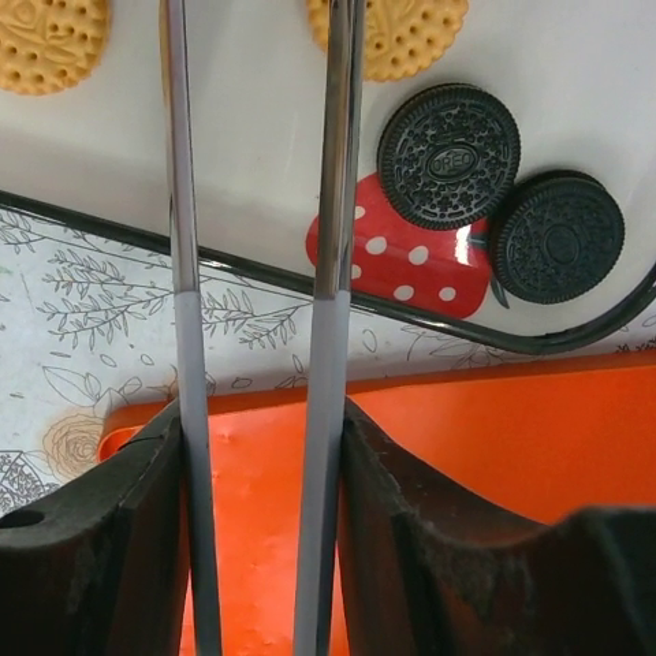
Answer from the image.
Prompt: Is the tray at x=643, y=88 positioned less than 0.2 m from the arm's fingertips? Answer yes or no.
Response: yes

